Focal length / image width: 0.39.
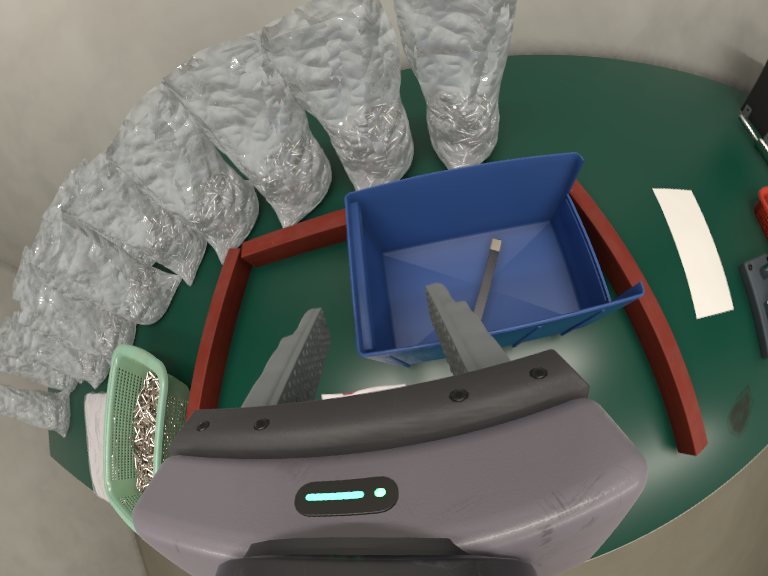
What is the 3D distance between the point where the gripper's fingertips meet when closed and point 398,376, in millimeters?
161

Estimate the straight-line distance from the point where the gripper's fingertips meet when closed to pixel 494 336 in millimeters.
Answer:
90

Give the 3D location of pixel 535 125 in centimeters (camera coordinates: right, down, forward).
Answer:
(24.9, -26.7, 39.5)

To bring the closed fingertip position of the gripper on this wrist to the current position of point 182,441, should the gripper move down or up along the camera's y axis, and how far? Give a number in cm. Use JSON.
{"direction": "down", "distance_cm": 2.6}

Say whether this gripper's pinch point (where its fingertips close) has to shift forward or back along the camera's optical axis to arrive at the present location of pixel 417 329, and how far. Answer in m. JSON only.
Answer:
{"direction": "forward", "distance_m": 0.145}

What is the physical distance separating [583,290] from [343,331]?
0.934 ft

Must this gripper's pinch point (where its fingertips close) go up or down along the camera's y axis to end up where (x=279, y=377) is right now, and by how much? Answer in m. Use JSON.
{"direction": "down", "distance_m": 0.019}

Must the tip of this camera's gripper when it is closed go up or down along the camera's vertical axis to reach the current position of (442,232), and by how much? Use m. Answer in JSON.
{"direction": "up", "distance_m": 0.082}

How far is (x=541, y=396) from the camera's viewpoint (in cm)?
5.6

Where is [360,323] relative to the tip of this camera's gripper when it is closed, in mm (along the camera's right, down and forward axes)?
(-13, 11, 41)

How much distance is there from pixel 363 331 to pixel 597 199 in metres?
0.37

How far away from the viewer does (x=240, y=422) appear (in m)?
0.07

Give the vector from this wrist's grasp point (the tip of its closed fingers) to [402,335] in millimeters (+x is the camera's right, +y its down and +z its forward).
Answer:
(25, 37, 147)

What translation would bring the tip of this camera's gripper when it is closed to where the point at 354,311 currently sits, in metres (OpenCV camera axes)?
(-0.018, 0.001, 0.039)

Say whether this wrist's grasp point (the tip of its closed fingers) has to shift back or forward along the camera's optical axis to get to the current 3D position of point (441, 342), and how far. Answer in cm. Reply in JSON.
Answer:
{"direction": "back", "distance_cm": 3.9}

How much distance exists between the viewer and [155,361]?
1.047ft

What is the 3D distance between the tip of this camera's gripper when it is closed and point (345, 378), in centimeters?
17.8

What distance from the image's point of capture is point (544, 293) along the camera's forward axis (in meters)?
0.31

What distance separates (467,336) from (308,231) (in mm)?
303

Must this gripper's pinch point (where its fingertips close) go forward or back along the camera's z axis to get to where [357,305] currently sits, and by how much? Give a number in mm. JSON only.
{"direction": "forward", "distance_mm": 43}
